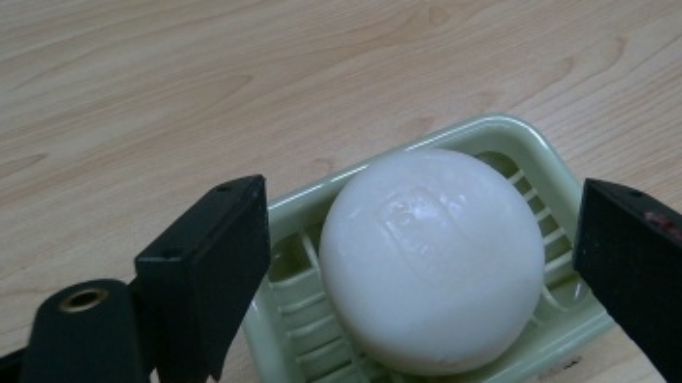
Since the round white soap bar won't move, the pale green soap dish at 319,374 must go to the right in the image to meet it.
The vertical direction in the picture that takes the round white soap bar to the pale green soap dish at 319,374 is down.
